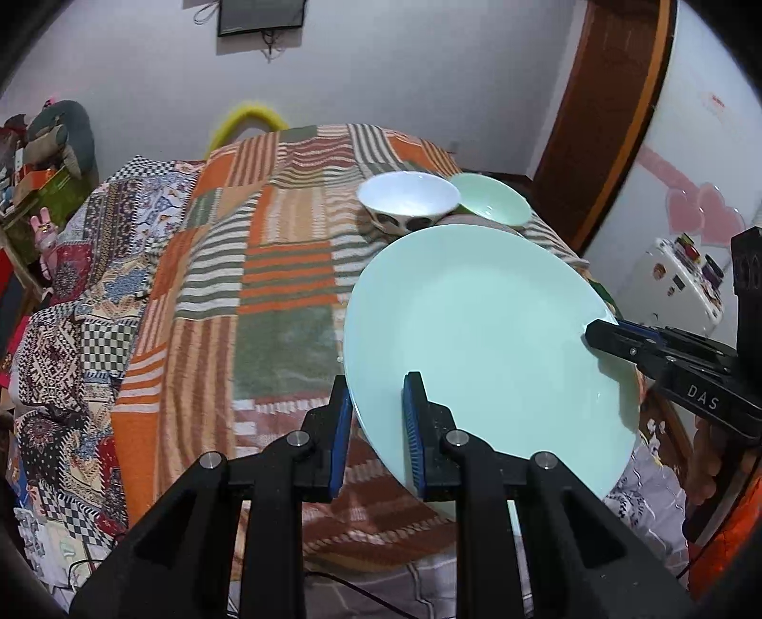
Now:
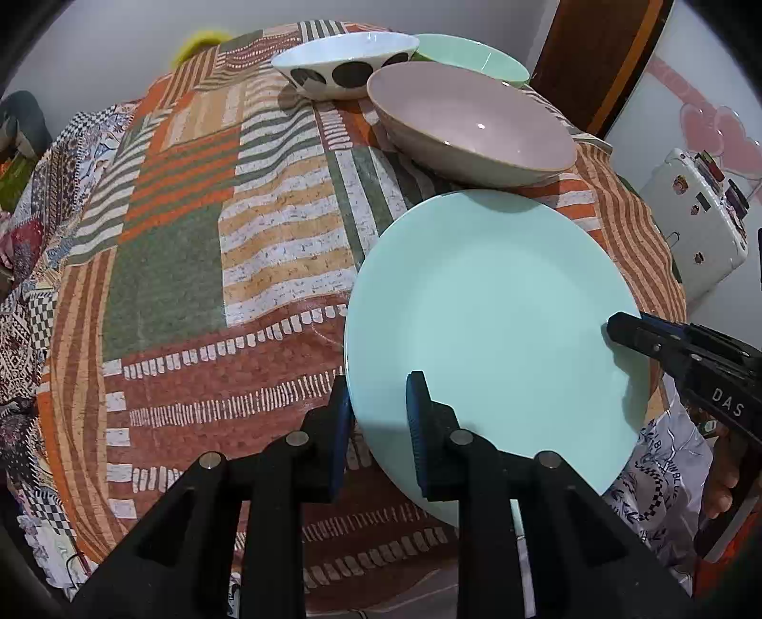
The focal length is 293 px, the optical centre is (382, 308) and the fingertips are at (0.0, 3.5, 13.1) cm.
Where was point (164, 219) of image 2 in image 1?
[282, 306]
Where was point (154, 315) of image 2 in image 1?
[287, 374]
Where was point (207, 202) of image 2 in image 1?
[317, 301]
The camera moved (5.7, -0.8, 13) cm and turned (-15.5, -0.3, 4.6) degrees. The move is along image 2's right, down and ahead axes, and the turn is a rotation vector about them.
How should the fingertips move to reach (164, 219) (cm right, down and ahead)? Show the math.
Match in image 1: (282, 306)
Lens distortion: too large to triangulate
Depth ≈ 17.3 cm
Right of the camera ≈ -16.9 cm
Down from the camera ≈ -6.9 cm
Offset = (right, down, depth) - fingertips = (-16.9, -6.9, 17.3) - (0.0, 3.5, 13.1) = (-16.9, -10.4, 4.2) cm
Between the fingers? no
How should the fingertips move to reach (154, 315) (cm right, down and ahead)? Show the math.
Match in image 1: (287, 374)
Lens distortion: too large to triangulate
Depth ≈ 14.7 cm
Right of the camera ≈ -14.7 cm
Down from the camera ≈ 0.5 cm
Offset = (right, down, depth) - fingertips = (-14.7, 0.5, 14.7) - (0.0, 3.5, 13.1) = (-14.7, -3.0, 1.6) cm
Between the fingers? no
